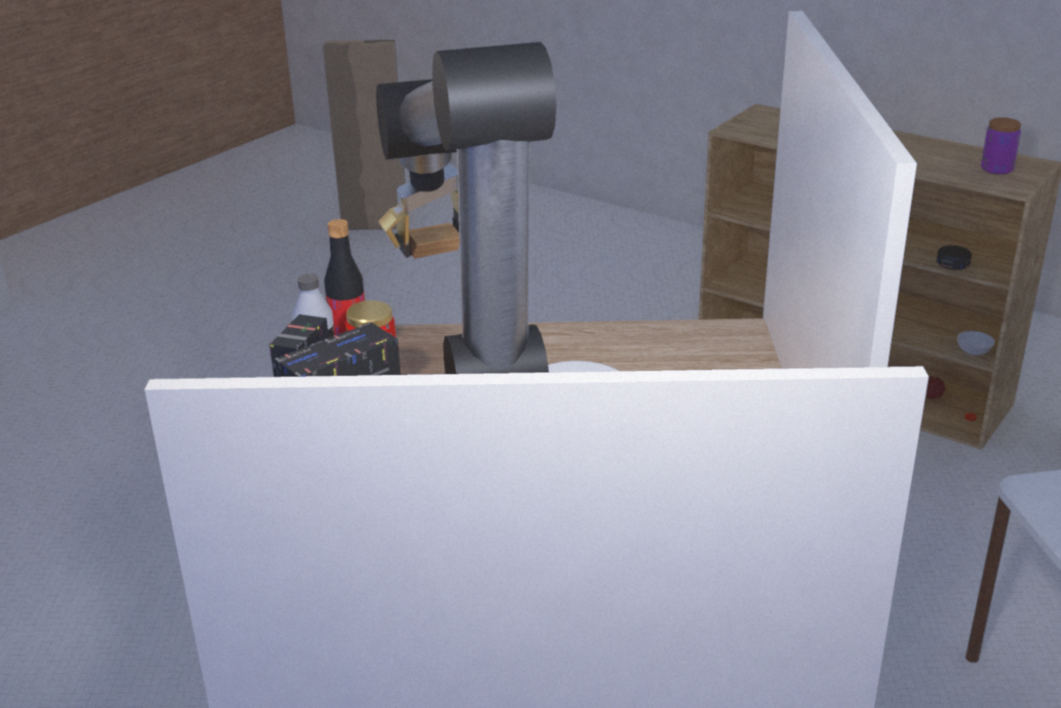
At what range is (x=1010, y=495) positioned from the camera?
2403mm

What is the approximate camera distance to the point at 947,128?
155.26 inches

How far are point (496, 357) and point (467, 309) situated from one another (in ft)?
0.232

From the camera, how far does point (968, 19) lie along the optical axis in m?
3.765

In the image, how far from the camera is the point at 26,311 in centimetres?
415.8

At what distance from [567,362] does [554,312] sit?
2.166 meters

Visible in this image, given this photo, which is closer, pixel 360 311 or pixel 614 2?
pixel 360 311

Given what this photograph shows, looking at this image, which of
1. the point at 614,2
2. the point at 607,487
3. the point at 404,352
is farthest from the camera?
the point at 614,2

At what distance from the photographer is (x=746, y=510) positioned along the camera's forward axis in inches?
53.05

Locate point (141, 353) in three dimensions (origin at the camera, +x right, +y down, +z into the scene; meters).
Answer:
(-1.222, -0.001, 3.891)

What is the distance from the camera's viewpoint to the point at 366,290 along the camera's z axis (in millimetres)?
4245

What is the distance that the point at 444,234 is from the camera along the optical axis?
197.9 cm

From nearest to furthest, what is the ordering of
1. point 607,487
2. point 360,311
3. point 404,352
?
point 607,487
point 360,311
point 404,352

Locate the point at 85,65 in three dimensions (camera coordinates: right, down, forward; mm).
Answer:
(-1708, -1106, 4761)

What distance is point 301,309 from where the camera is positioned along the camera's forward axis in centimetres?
181.0

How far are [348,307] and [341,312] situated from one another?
0.015 m

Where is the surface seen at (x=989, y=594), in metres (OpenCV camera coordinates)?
(0.946, 0.495, 2.556)

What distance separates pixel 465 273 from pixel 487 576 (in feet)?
1.164

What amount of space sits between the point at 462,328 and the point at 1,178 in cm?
365.3

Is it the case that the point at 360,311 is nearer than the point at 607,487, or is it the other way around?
the point at 607,487

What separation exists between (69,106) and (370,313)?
11.119 feet

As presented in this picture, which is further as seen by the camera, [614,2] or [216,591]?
[614,2]

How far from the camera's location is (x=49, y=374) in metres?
3.790
